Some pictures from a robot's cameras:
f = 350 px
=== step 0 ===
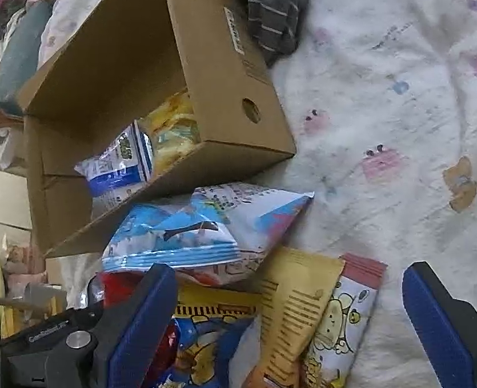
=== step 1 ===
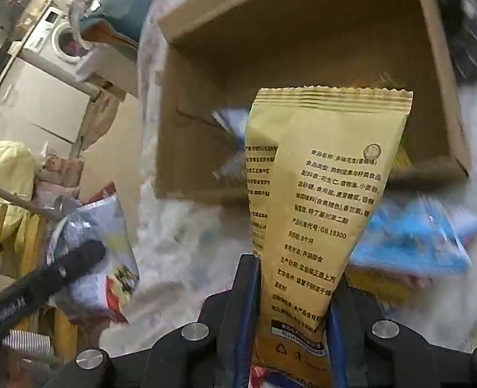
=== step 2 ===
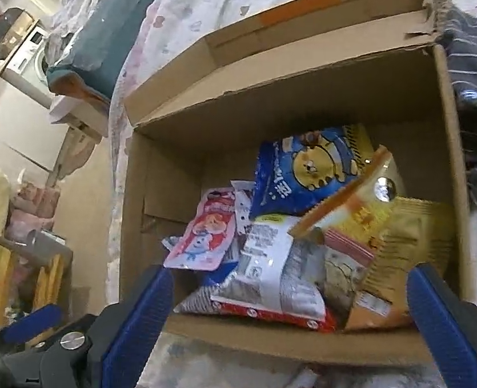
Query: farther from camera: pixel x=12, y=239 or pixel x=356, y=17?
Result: Pixel x=12, y=239
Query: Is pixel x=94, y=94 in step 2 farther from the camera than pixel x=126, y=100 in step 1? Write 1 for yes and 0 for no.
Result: 0
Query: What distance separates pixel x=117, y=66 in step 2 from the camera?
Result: 0.60 meters
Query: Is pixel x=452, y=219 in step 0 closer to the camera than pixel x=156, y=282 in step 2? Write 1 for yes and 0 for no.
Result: 0
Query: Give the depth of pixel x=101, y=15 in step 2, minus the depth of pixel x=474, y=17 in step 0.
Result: 0.45 meters
